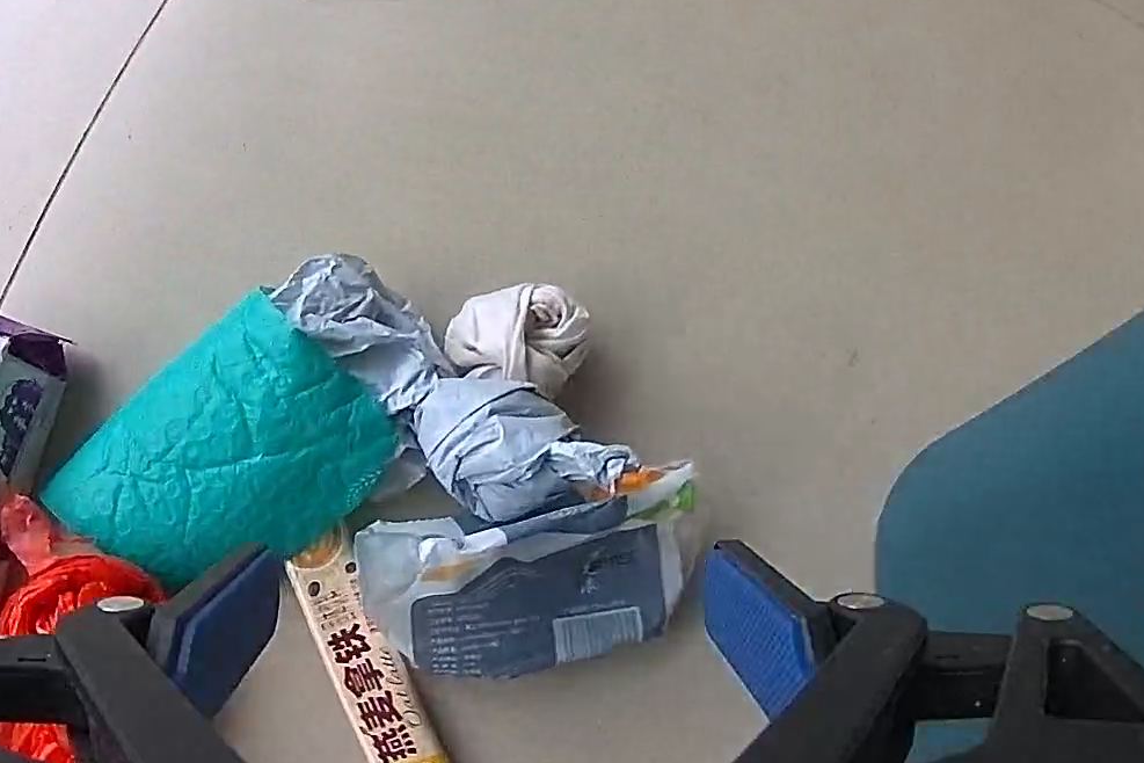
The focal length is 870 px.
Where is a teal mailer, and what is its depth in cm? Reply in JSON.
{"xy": [246, 443], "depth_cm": 28.4}
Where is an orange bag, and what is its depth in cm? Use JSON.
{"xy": [72, 573], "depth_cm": 27.0}
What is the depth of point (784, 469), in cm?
33.4
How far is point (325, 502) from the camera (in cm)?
29.4
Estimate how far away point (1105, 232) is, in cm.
38.3
